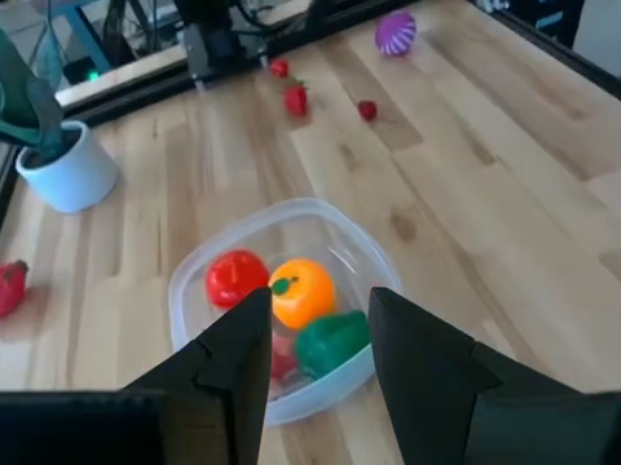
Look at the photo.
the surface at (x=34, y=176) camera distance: 0.48 meters
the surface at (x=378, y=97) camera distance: 0.53 meters
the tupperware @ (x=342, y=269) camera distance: 0.37 meters
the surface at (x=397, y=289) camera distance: 0.32 meters
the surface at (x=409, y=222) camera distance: 0.39 meters
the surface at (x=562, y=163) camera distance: 0.39 meters
